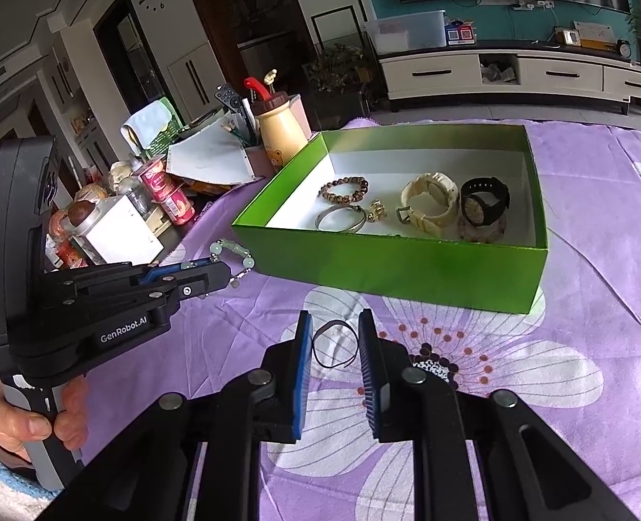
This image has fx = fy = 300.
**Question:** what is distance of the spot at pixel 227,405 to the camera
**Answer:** 6.9 centimetres or so.

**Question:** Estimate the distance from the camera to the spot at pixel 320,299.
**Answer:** That's 28.3 centimetres.

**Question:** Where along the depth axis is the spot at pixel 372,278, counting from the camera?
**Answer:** 24.6 centimetres.

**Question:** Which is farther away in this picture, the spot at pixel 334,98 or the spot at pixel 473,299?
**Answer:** It's the spot at pixel 334,98.

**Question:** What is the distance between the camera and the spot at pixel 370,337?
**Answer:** It's about 10.1 centimetres away.

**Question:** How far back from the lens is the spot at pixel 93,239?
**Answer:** The depth is 36.3 centimetres.

